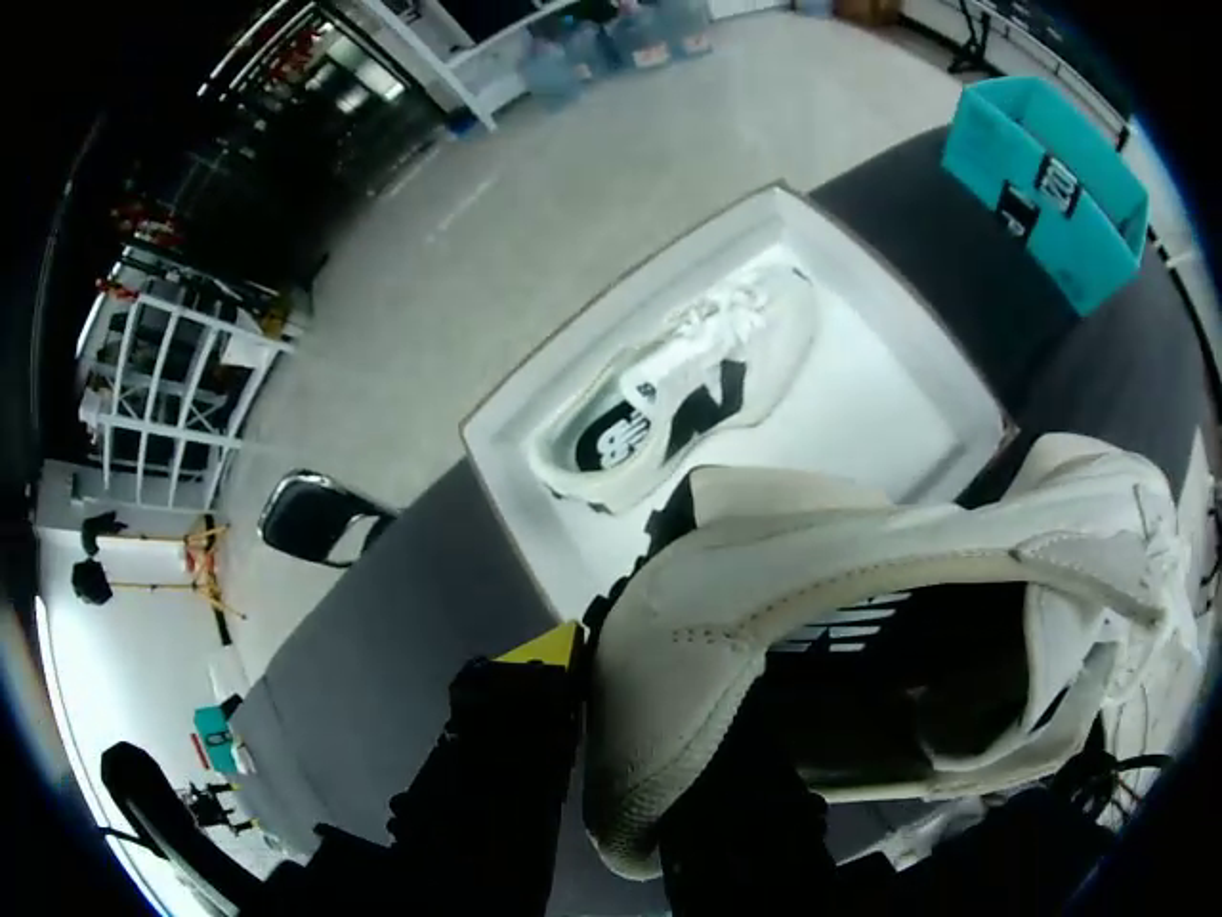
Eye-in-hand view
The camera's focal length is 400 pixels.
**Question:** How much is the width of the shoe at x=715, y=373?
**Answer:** 9.1 centimeters

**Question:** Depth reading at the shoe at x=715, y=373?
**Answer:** 29.7 centimeters

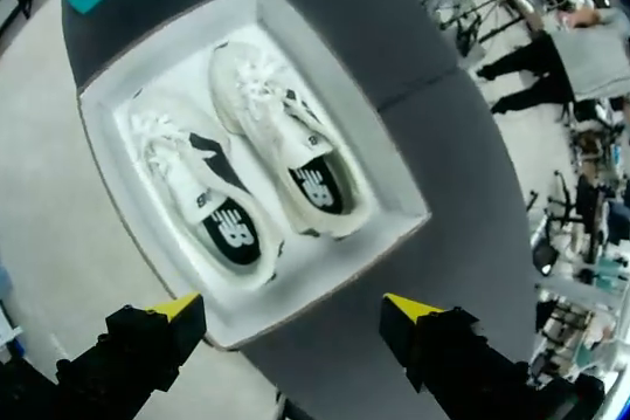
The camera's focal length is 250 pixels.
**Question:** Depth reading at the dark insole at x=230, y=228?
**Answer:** 28.9 centimeters

